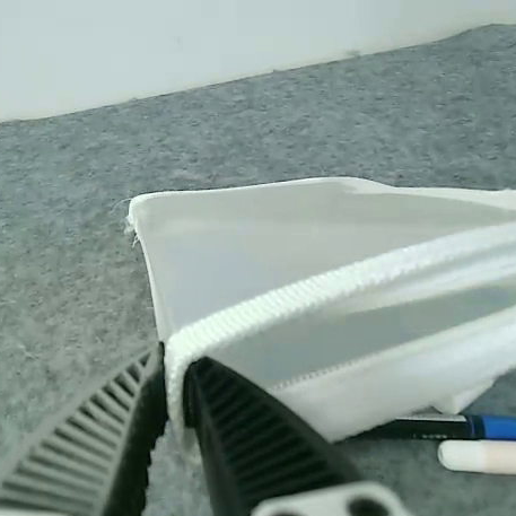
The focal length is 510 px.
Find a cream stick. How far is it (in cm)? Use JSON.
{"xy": [507, 455], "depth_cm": 17.9}
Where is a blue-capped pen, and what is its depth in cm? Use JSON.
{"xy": [457, 427], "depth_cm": 18.8}
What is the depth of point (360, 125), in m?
0.30
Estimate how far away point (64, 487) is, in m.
0.08
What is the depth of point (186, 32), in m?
0.40
